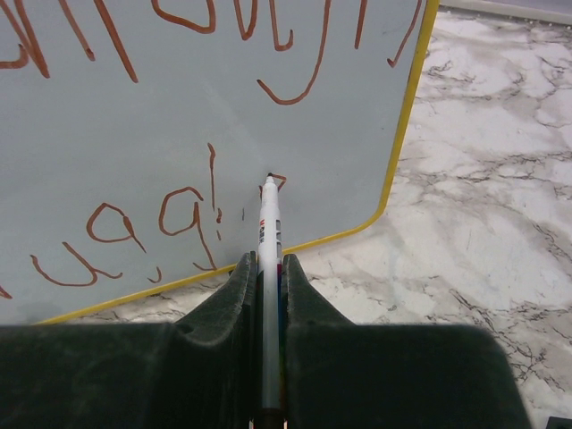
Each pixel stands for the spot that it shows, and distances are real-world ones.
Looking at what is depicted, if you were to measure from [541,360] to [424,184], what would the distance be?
0.160 metres

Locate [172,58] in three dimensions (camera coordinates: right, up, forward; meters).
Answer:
(-0.047, 0.064, 0.141)

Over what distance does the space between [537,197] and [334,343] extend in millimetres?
357

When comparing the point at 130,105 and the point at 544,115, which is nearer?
the point at 130,105

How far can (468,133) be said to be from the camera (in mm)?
341

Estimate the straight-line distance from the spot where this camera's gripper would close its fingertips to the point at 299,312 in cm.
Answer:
6.4

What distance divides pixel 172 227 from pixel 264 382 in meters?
0.147

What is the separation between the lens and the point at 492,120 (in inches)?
13.75

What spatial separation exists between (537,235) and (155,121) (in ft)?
1.027

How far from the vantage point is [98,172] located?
0.169 meters

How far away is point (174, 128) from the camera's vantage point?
16.6 cm

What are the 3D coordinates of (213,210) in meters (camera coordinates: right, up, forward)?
(-0.047, 0.004, 0.217)

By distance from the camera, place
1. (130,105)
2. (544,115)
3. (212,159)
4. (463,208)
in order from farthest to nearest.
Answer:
(544,115), (463,208), (212,159), (130,105)

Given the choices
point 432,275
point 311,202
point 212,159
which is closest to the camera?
point 212,159

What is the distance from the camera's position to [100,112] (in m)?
0.148

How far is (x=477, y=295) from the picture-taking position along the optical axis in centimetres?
27.3

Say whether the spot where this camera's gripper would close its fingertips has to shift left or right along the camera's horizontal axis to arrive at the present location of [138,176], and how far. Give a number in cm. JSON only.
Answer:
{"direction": "left", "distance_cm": 7.1}

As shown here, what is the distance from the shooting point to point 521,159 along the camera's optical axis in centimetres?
33.0

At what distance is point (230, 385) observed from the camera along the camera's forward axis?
6.3 cm

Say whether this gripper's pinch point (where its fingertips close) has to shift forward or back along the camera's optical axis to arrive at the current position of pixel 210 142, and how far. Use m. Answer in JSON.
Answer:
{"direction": "forward", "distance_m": 0.030}

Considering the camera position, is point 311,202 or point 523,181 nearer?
point 311,202

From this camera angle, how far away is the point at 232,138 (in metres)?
0.183

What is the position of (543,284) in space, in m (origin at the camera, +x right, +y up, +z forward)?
(0.206, -0.055, 0.279)

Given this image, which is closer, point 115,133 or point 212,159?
point 115,133

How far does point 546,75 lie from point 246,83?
1.264 ft

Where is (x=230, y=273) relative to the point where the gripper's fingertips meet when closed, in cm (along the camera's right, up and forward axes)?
(-3.9, -2.3, 11.9)

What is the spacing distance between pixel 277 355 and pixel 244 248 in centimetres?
16.2
